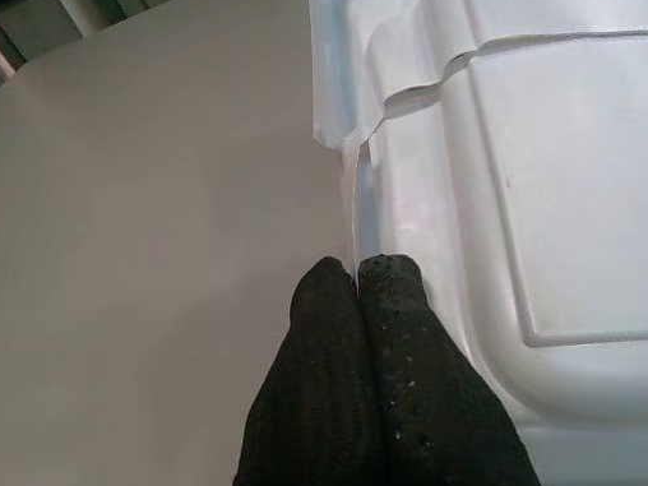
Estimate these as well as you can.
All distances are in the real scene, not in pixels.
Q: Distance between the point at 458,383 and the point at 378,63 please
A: The point at 378,63 lies at a distance from the point at 458,383 of about 9.3cm.
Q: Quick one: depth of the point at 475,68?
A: In this image, the depth of the point at 475,68 is roughly 11.3cm.
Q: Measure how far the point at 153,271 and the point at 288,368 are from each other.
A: Straight-line distance, the point at 153,271 to the point at 288,368: 17.6cm.
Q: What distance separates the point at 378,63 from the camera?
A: Looking through the camera, the point at 378,63 is about 13.2cm away.
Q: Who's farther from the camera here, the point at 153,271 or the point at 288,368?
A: Between the point at 153,271 and the point at 288,368, the greater distance from the camera belongs to the point at 153,271.
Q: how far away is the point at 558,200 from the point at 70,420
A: The vector from the point at 70,420 to the point at 558,200 has a length of 17.6cm.
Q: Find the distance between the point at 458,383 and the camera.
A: The depth of the point at 458,383 is 6.4cm.
